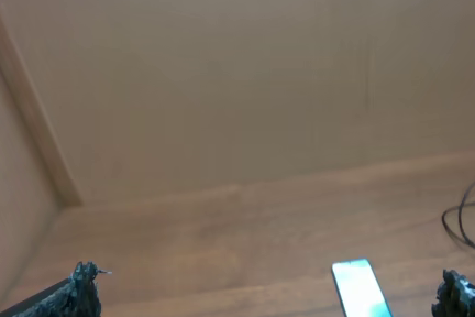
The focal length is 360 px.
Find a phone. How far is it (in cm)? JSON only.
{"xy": [366, 310], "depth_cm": 61.8}
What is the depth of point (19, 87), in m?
0.855
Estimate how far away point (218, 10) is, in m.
0.803
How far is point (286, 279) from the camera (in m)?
0.706
